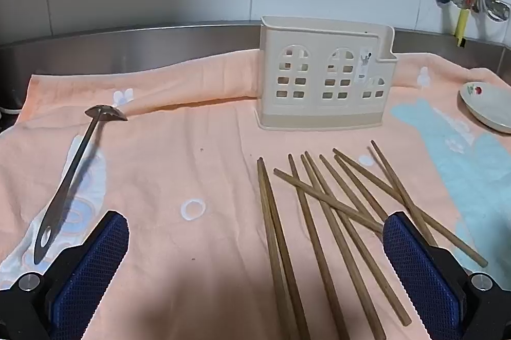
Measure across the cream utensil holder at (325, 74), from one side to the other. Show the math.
Physical span ≈ 15.4 cm
Edge pixels: (325, 128), (329, 19)
Span in the image = √((329 − 325)² + (128 − 19)²) = 109 px
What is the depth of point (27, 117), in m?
0.395
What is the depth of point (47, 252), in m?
0.232
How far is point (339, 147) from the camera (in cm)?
40.3
